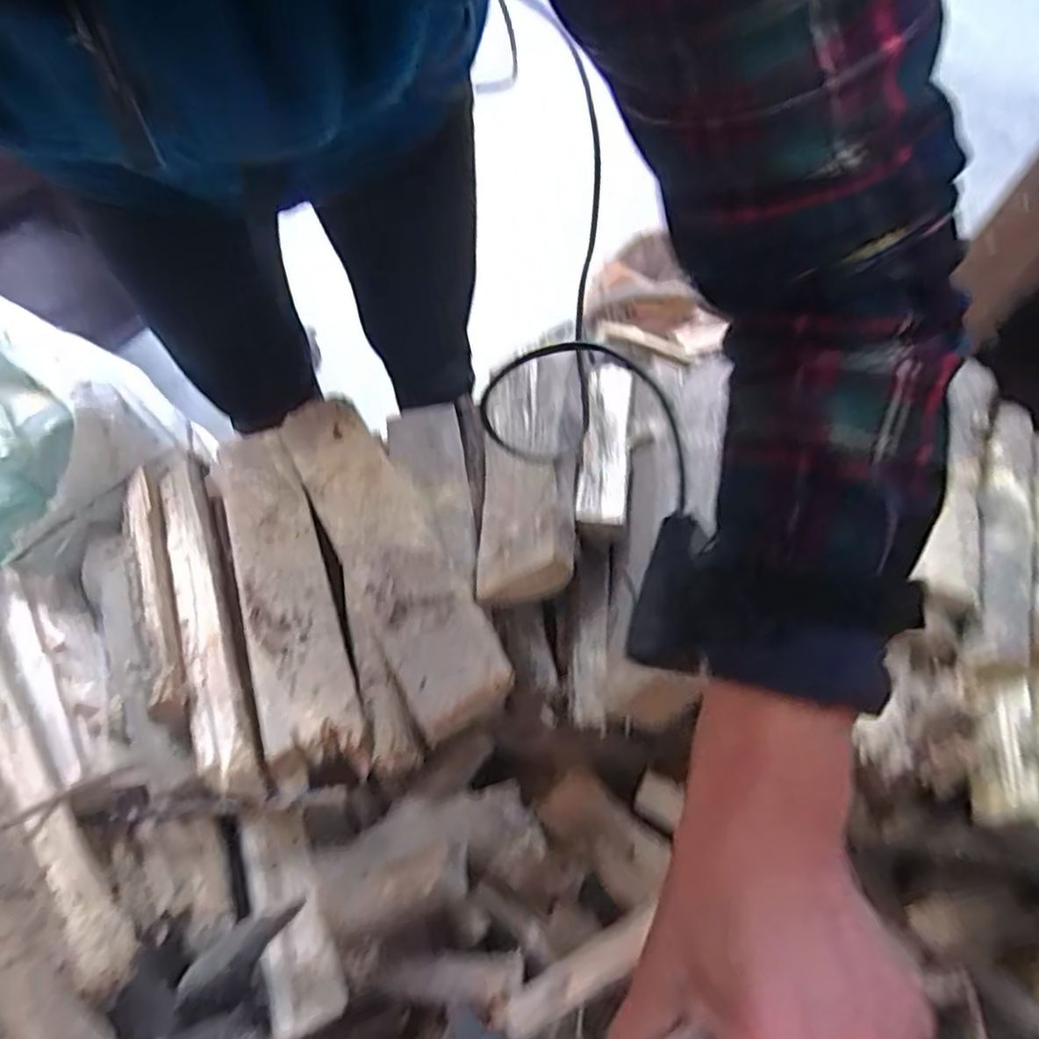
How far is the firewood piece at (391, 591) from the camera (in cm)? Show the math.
Opposite edges: (318, 400), (477, 723)
Physical size ≈ 25.6 cm
Apparent size = √((477 − 318)² + (723 − 400)²) = 360 px
Focal length ≈ 690 px
Distance = focal length × physical size / apparent size = 690 × 25.6 / 360 = 49.1 cm
